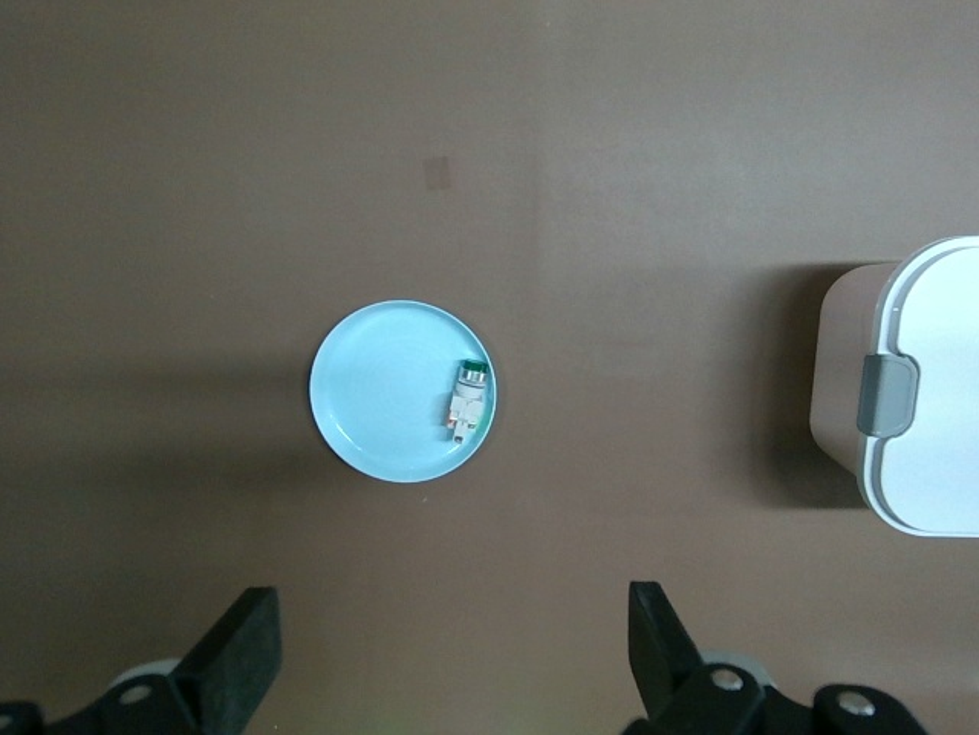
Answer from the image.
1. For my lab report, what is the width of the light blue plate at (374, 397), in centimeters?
Approximately 18.8 centimeters.
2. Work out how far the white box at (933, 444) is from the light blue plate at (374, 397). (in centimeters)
That's roughly 48.9 centimeters.
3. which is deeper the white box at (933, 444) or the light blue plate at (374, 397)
The light blue plate is the more distant one.
